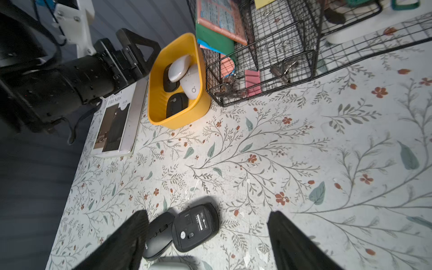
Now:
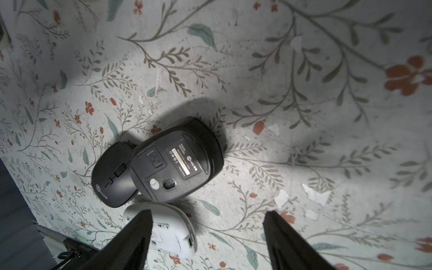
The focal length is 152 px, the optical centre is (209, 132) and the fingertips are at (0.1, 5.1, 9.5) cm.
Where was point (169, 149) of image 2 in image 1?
[195, 214]
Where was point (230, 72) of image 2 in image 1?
[226, 186]
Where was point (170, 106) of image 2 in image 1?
[199, 197]
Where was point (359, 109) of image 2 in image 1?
[270, 208]
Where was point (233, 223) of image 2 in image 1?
out of view
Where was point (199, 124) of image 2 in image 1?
[211, 206]
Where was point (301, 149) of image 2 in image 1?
[253, 226]
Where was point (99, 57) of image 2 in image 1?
[173, 170]
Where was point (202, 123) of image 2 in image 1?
[212, 206]
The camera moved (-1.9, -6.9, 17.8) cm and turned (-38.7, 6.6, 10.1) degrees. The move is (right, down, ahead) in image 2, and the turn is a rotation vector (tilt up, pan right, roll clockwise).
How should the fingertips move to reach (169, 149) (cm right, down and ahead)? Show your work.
Same point in image 1: (195, 214)
Lens distortion: small, but non-square pixels can throw off triangulation
Depth by eye ≈ 12.3 cm
Right of the camera = (x - centre x) · depth / focal length = (169 - 209) · 12.3 / 152 = -3.2 cm
Down from the camera = (y - centre y) · depth / focal length = (149 - 132) · 12.3 / 152 = 1.4 cm
From the fingertips = (right, down, depth) - fingertips = (-3.2, 1.4, 12.3) - (0.1, 5.1, 9.5) = (-3.3, -3.7, 2.8) cm
If I closed now, would that point be between the fingertips? no
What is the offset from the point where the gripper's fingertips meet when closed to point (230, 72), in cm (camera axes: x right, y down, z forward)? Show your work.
Same point in image 1: (226, 186)
Lens distortion: small
Without the rotation = (226, 186) rotated by (38.7, -6.6, -10.1) degrees = (208, 77)
Parallax in x = 208 - 230 = -22 px
Pixels from centre = 208 - 209 = -1 px
Depth = (focal length · move right - pixels from centre · move ahead) / parallax = (152 · (-1.9) - (-1) · 17.8) / (-22) = (-288.8 - (-17.8)) / (-22) = -271 / (-22) = 12.3 cm
Right of the camera ≈ 1.8 cm
Down from the camera ≈ -4.5 cm
From the fingertips = (right, down, depth) - fingertips = (1.8, -4.5, 12.3) - (0.1, 5.1, 9.5) = (1.7, -9.6, 2.8) cm
If I closed now, would that point be between the fingertips? no
